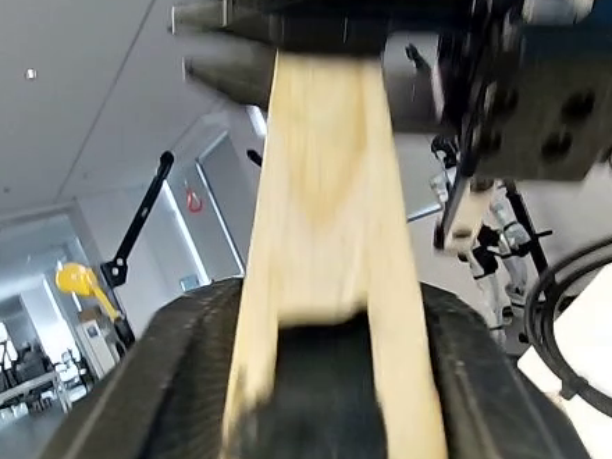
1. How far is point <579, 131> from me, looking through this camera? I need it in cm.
I'd say 13.4 centimetres.
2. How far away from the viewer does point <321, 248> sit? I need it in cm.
Looks like 9.0 centimetres.
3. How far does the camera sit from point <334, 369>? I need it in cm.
Roughly 7.6 centimetres.
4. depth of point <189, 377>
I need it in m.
Point <189, 377> sits about 0.061 metres away.
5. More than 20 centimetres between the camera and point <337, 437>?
no
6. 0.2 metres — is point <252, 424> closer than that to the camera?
yes
